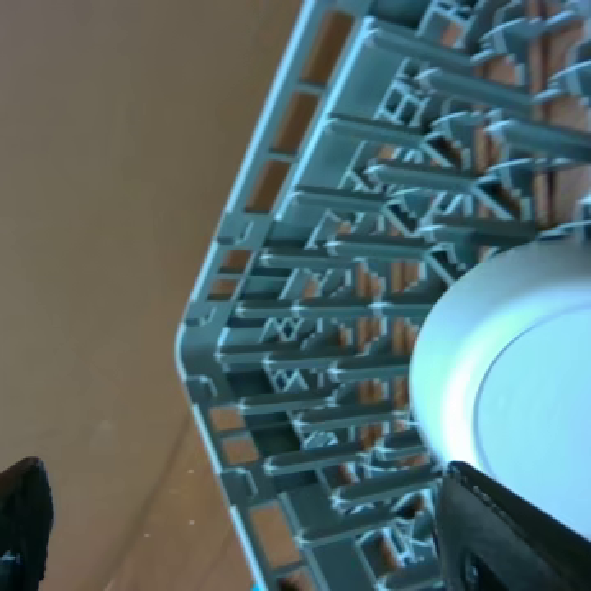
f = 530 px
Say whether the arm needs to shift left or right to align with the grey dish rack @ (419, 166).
Right, as far as I can tell.

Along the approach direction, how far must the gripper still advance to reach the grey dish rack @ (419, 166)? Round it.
Something like 0.23 m.

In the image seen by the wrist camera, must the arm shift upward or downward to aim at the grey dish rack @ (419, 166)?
Shift up.

